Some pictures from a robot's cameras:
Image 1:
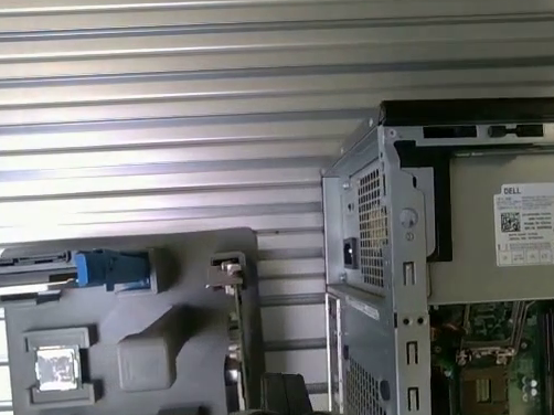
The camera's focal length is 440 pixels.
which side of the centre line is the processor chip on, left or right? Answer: Left.
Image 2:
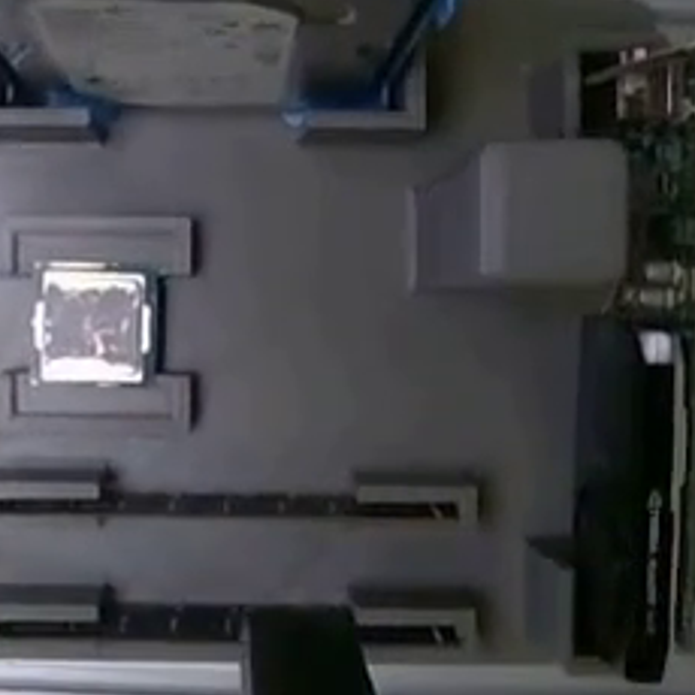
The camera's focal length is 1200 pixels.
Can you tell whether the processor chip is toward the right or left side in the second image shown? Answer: Left.
